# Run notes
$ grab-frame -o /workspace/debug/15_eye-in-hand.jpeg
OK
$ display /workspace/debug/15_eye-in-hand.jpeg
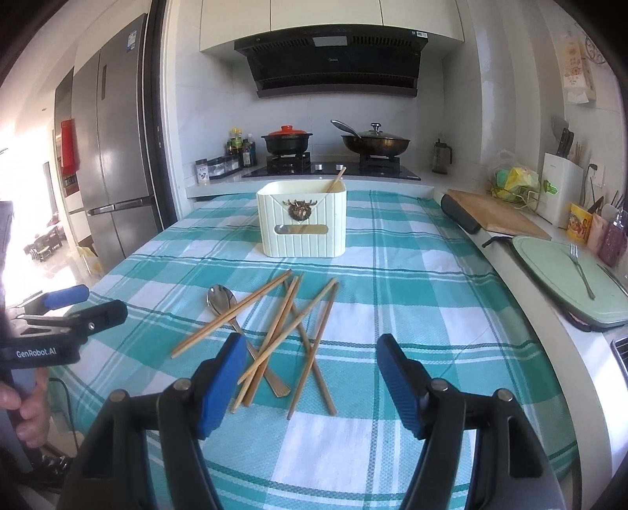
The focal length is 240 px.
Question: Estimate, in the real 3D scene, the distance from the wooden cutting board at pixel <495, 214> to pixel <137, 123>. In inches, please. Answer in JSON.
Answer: {"result_in": 54.1}

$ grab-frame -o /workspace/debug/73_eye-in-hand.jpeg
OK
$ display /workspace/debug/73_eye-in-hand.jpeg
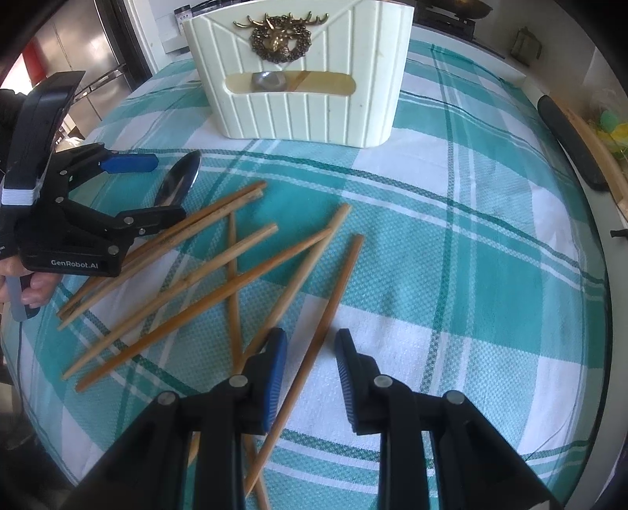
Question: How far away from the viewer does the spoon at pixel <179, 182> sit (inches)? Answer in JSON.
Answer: {"result_in": 5.7}

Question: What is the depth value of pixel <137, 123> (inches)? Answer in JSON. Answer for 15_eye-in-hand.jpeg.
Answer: {"result_in": 28.5}

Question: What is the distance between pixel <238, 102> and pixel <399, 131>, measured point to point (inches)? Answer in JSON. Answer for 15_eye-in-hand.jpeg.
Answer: {"result_in": 39.0}

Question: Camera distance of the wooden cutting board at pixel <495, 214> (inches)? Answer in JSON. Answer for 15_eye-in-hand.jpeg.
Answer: {"result_in": 17.9}

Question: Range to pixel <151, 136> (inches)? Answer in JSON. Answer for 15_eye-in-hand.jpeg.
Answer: {"result_in": 29.2}

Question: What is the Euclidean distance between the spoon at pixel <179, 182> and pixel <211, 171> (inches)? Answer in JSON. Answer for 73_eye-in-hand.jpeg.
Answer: {"result_in": 1.4}

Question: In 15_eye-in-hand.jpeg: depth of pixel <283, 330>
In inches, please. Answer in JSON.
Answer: {"result_in": 11.6}

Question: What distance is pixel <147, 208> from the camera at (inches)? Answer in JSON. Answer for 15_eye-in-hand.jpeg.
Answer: {"result_in": 37.6}

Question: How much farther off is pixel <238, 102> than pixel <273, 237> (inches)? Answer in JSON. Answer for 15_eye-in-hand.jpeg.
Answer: {"result_in": 29.0}

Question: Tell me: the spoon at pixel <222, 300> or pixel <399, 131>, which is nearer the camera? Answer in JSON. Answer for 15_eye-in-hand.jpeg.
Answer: {"result": "spoon at pixel <222, 300>"}

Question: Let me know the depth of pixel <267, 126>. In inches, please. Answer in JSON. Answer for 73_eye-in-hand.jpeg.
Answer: {"result_in": 6.7}

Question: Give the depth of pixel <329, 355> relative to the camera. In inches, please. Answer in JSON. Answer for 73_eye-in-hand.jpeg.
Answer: {"result_in": 4.8}

